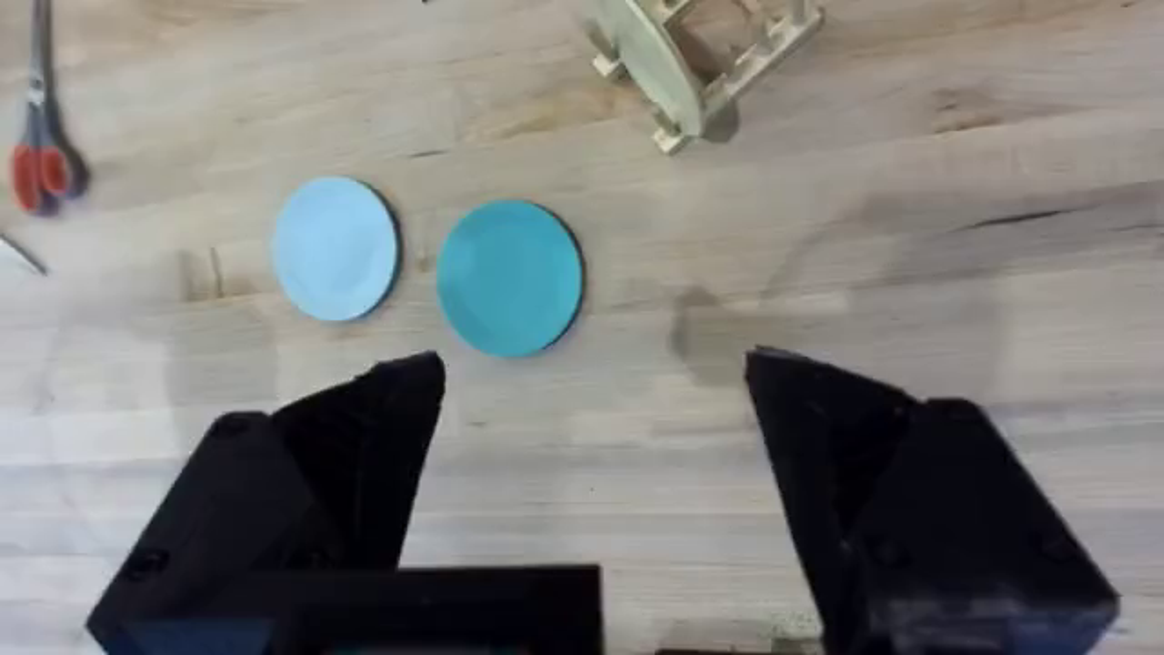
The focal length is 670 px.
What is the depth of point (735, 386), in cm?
45.5
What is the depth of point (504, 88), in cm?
49.0
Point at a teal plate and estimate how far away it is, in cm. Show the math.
Position in the image: (511, 257)
Endpoints: (511, 201), (511, 355)
Span in the image = 355 - 201 = 154 px
Real span ≈ 11.4 cm
Distance = focal length * real span / span in the image = 670 * 11.4 / 154 = 49.6 cm
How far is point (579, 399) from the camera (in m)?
0.487
